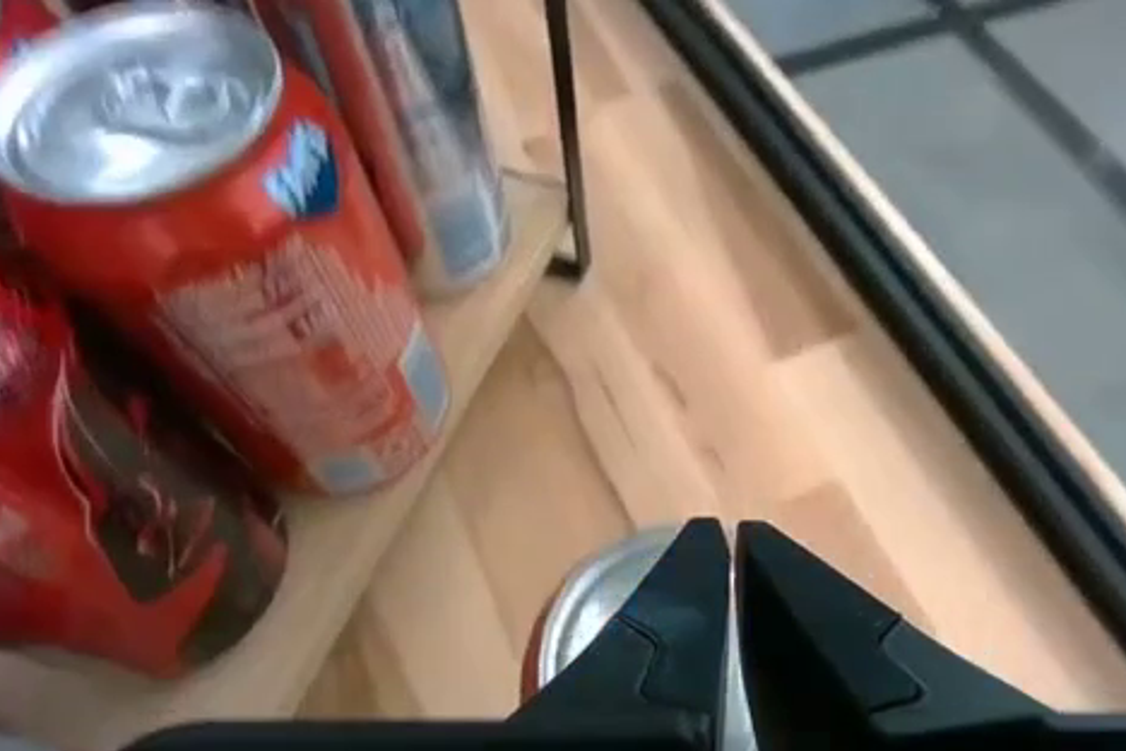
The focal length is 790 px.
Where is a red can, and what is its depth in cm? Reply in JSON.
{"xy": [172, 155], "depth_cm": 14.1}
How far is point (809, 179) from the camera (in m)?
0.35
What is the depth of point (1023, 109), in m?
1.66
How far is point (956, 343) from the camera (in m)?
0.30
